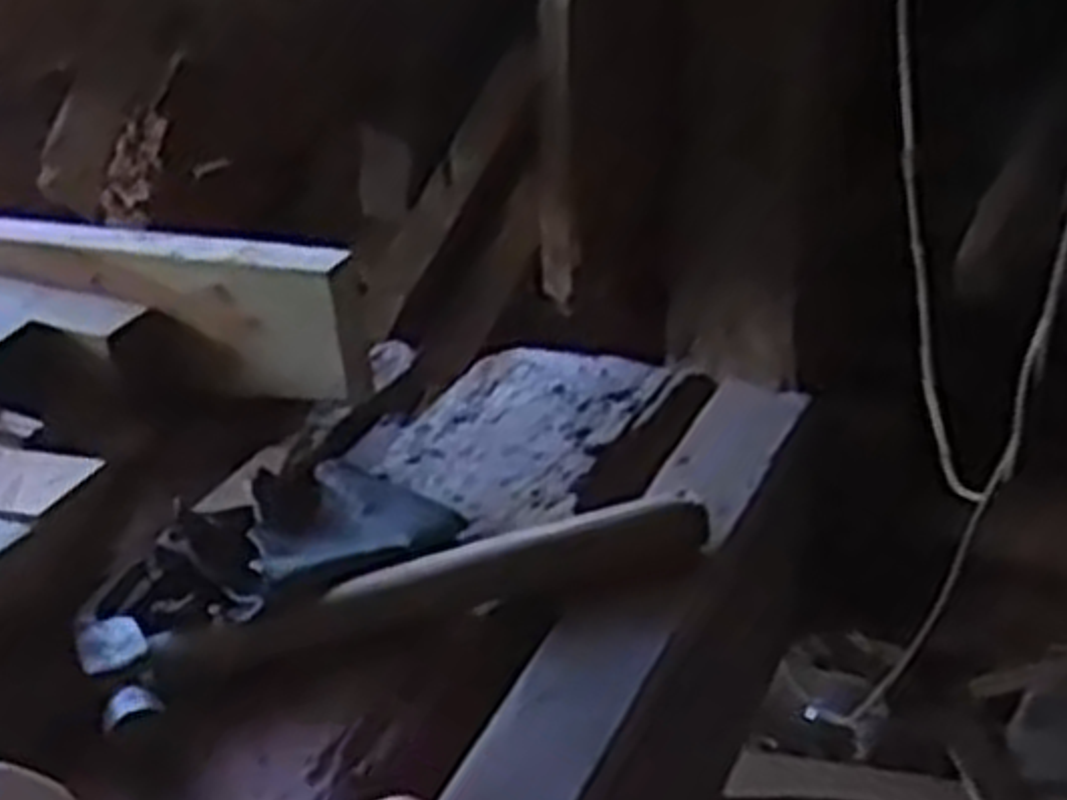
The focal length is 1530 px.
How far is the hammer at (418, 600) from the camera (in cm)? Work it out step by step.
Opposite edges: (88, 675), (708, 533)
True size parallel to the image plane ≈ 28.0 cm
Apparent size = sqrt((708 - 88)^2 + (675 - 533)^2) = 636 px
Distance from the camera = focal length * true size / apparent size = 1530 * 28.0 / 636 = 67.4 cm
